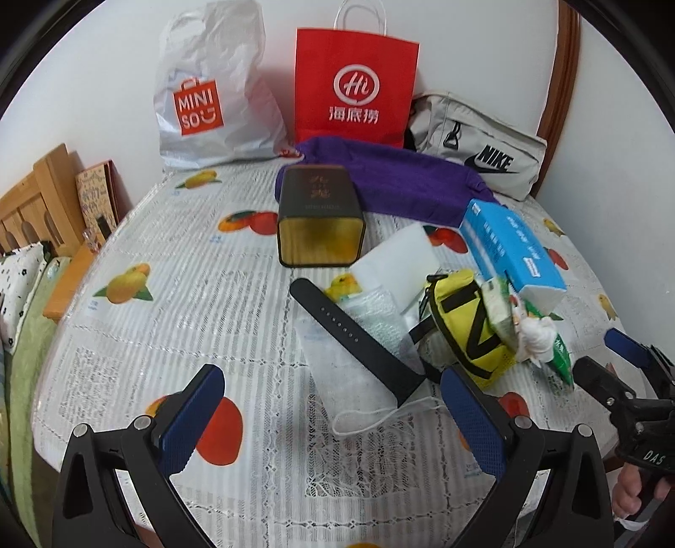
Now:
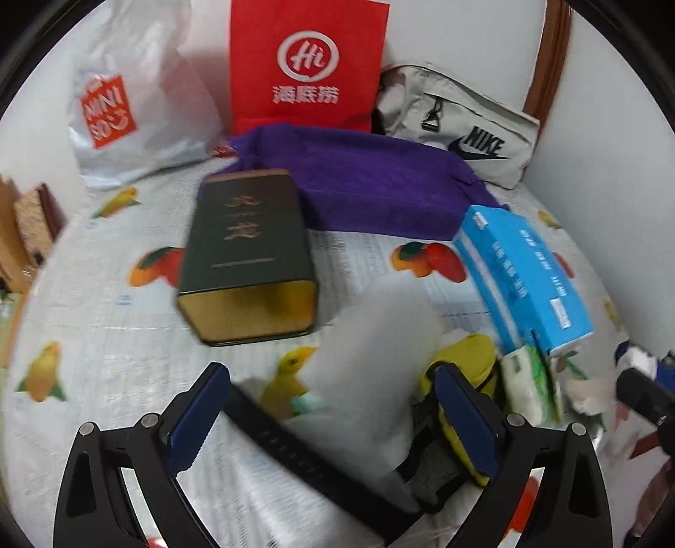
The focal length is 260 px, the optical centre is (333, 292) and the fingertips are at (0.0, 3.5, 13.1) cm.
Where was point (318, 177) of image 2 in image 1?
[362, 178]
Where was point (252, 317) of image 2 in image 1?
[317, 249]
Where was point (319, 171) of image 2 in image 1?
[363, 174]
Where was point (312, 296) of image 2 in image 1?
[359, 238]
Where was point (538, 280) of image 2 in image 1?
[515, 246]
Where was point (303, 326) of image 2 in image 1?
[349, 261]
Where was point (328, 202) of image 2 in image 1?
[370, 190]
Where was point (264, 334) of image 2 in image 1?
[323, 263]
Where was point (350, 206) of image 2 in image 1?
[384, 195]
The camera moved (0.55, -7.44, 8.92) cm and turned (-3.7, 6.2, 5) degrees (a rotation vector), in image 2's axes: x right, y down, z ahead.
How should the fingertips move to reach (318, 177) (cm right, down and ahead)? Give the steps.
Match in image 1: (362, 178)
Lens distortion: too large to triangulate
Estimated depth ≈ 29.8 cm
Right of the camera ≈ -1.9 cm
Down from the camera ≈ -14.3 cm
From the fingertips = (right, down, depth) - fingertips = (-1.9, -14.3, 29.8) - (0.0, 3.5, 13.1) = (-1.9, -17.8, 16.7) cm
Is that point where the fingertips would close? no
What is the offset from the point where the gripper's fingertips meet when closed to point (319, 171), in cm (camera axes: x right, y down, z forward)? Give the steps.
Match in image 1: (363, 174)
Lens distortion: too large to triangulate
Estimated depth ≈ 30.9 cm
Right of the camera ≈ -1.9 cm
Down from the camera ≈ -15.7 cm
From the fingertips = (right, down, depth) - fingertips = (-1.9, -15.7, 30.9) - (0.0, 3.5, 13.1) = (-1.9, -19.2, 17.8) cm
Is that point where the fingertips would close? no
